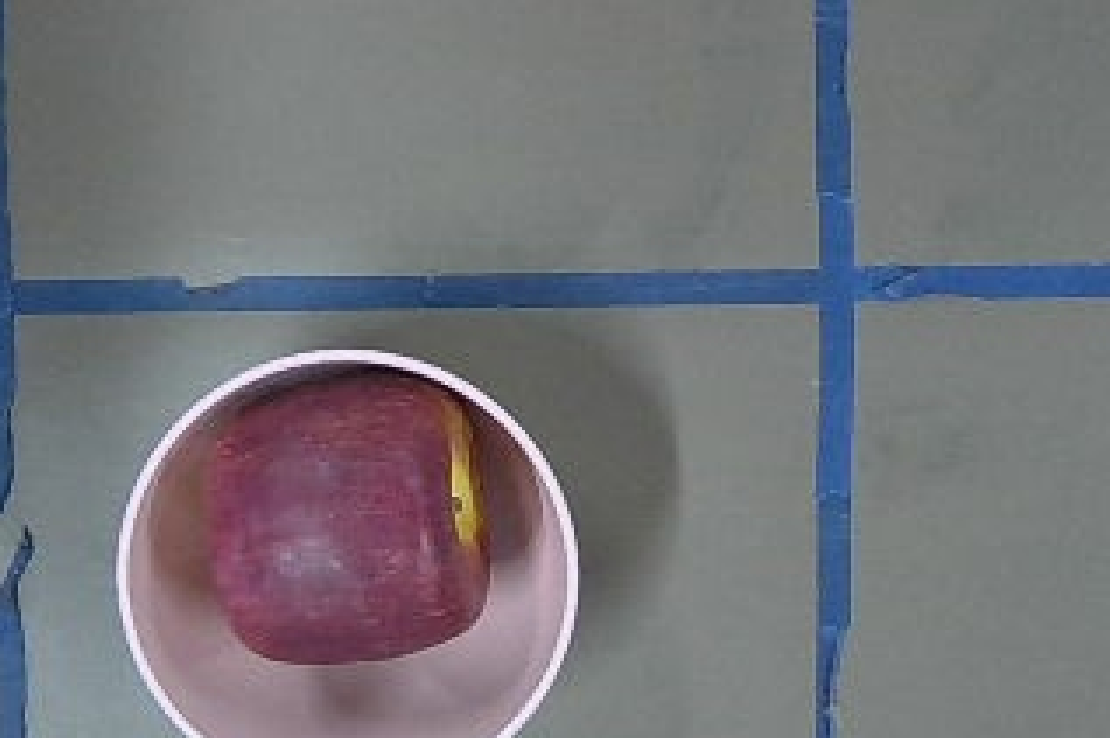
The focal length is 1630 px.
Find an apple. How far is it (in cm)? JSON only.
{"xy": [344, 477], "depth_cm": 41.5}
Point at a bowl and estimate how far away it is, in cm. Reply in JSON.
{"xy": [369, 729], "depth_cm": 45.1}
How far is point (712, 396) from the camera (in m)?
0.472
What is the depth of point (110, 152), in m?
0.465
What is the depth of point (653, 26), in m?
0.464
